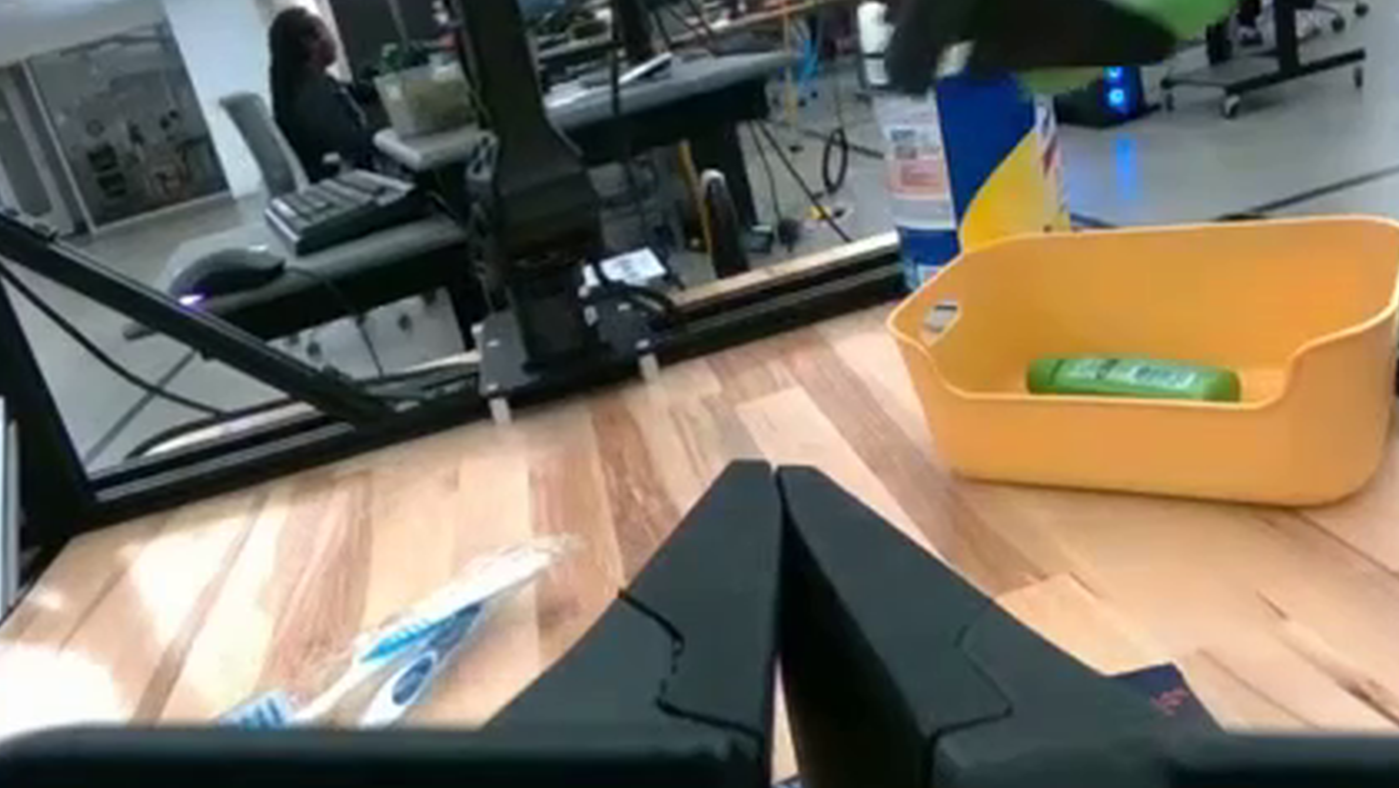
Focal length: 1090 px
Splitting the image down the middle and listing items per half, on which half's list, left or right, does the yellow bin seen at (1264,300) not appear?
Left

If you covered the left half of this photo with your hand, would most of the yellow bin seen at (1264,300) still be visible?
Yes

